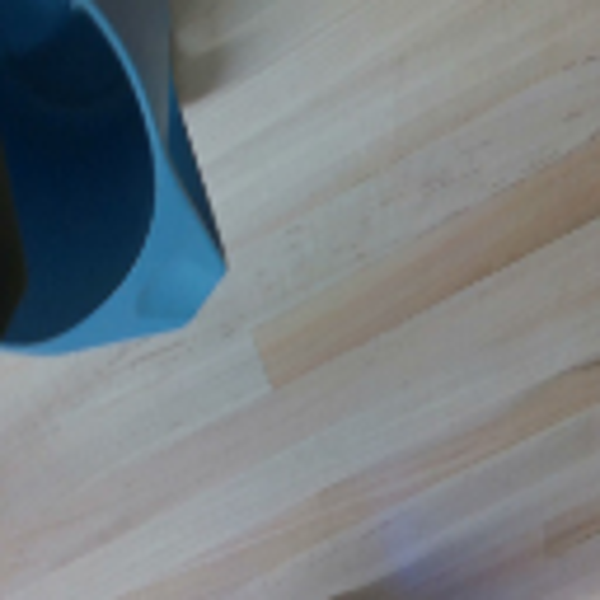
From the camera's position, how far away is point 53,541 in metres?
0.345

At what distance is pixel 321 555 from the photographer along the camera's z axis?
390 millimetres

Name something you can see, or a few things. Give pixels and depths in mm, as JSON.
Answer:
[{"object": "blue cup", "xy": [96, 199], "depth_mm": 212}]

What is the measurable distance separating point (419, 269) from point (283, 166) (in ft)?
0.282

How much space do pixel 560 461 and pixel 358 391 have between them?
154mm

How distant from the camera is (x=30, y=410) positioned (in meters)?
0.302

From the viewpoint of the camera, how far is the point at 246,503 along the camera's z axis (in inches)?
14.08

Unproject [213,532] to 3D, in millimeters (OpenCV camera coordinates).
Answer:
(-55, 109, 363)

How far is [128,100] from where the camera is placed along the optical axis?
0.776ft

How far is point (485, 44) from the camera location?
0.835ft

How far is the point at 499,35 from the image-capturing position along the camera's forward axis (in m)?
0.254

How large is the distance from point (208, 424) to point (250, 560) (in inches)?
3.77

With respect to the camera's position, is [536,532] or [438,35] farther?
[536,532]

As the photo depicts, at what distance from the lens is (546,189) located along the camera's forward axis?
292 millimetres

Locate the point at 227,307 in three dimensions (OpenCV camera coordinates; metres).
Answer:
(-0.037, 0.003, 0.293)

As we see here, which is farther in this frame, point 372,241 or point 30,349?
point 372,241

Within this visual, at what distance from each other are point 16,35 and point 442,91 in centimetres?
17.6

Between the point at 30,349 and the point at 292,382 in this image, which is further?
the point at 292,382
